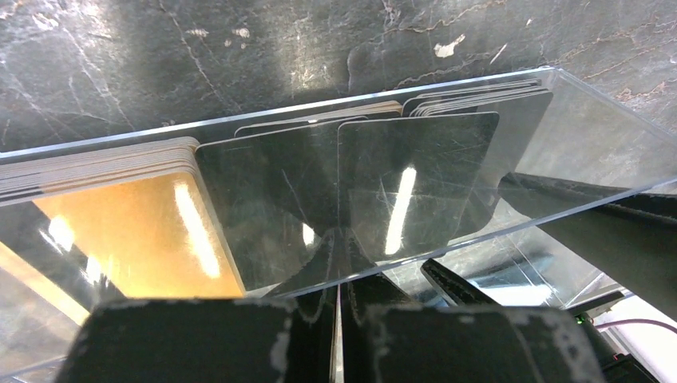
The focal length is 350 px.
1. Let me know the depth of the spot at (462, 57). I need it in mm.
About 118 mm
2. Depth estimate for the spot at (577, 33), please. I need it in mm.
About 127 mm
3. What distance separates the spot at (499, 179) from the spot at (462, 57)? I need it in mm.
About 44 mm
4. From where this photo was taken, how far away is the spot at (438, 121)? I need it in mm.
About 123 mm
5. The spot at (499, 179): more than 300 mm from the lens or not? Write 1 for yes and 0 for no.
0
6. How far apart, point to point, are the spot at (577, 33) and the spot at (33, 98)? I need it in mm.
About 172 mm
7. Tell me how far it is between the spot at (304, 245) and the spot at (62, 184). I need it in mm.
About 68 mm
